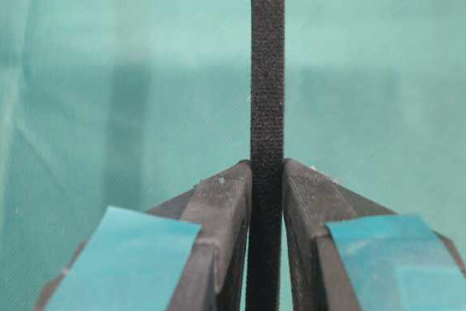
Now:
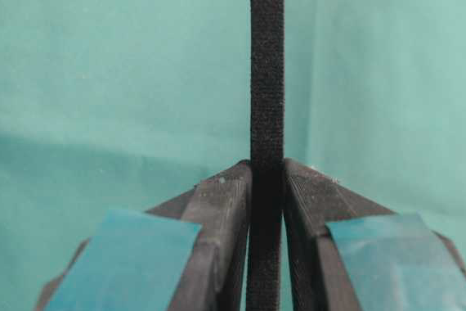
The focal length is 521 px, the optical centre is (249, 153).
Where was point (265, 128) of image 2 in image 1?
moved
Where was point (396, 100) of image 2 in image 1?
out of view
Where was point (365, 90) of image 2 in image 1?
out of view
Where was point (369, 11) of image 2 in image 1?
out of view
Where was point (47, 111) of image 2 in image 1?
[153, 34]
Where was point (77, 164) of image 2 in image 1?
[204, 98]
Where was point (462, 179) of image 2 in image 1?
out of view
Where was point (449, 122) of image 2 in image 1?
out of view
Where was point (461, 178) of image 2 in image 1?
out of view
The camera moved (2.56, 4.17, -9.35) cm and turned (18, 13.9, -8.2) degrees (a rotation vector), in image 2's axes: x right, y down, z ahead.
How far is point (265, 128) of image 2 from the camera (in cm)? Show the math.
Match in image 1: it moved, so can't triangulate
Estimated depth ≈ 15.0 cm
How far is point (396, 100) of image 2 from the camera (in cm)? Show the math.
Match in image 1: out of view, so can't triangulate
Estimated depth ≈ 45.0 cm
